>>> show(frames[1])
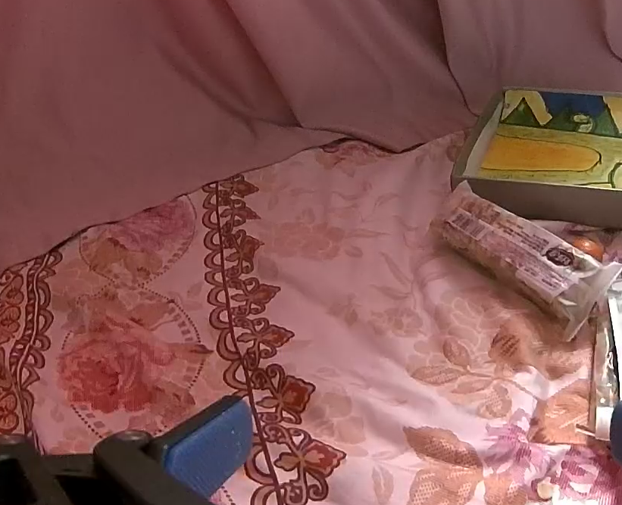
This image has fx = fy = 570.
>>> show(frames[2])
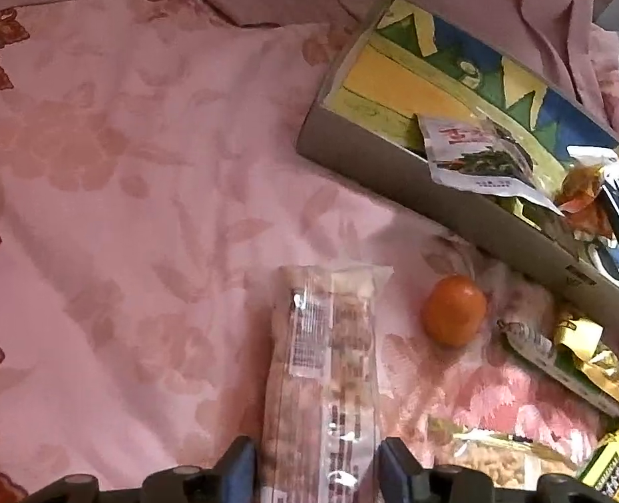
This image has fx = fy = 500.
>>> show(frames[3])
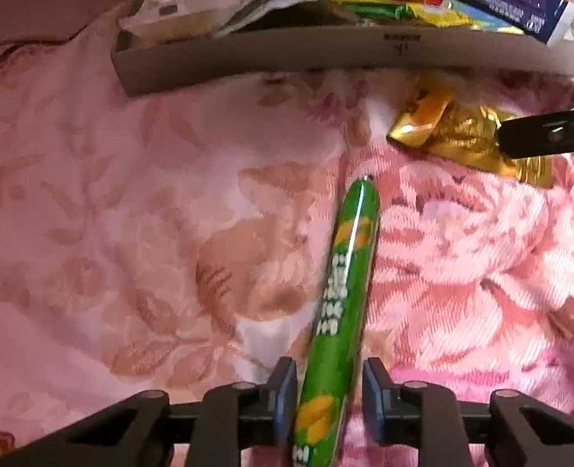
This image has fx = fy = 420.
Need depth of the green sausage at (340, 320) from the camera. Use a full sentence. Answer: From where the picture was taken, the green sausage at (340, 320) is about 15.4 cm away.
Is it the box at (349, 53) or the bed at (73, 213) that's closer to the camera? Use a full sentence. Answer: Out of the box at (349, 53) and the bed at (73, 213), closest to the camera is the bed.
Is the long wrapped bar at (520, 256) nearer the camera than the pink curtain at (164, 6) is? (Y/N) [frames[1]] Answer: Y
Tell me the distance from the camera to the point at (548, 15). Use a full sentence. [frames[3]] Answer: The range from the camera to the point at (548, 15) is 21.8 cm.
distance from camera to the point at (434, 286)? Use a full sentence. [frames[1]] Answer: The point at (434, 286) lies at roughly 37.4 cm from the camera.
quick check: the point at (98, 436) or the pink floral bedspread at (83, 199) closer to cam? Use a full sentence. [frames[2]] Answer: The nearer to the camera, of the point at (98, 436) and the pink floral bedspread at (83, 199), is the point at (98, 436).
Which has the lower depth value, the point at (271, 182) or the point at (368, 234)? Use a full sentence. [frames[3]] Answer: Between the point at (271, 182) and the point at (368, 234), the one closer to the camera is the point at (368, 234).
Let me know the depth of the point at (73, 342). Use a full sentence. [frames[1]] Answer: Judging by eye, the point at (73, 342) is 36.5 cm from the camera.
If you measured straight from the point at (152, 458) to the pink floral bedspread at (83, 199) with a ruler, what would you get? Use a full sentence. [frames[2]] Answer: The pink floral bedspread at (83, 199) lies at a distance from the point at (152, 458) of about 11.2 cm.
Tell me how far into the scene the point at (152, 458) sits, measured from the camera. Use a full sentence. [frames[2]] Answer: Relative to the camera, the point at (152, 458) sits at a depth of 15.2 cm.
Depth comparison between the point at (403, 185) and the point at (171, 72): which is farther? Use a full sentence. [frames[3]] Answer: Of the two, the point at (403, 185) and the point at (171, 72), the farther is the point at (171, 72).
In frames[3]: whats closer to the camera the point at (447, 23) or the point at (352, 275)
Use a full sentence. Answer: Between the point at (447, 23) and the point at (352, 275), the one closer to the camera is the point at (352, 275).
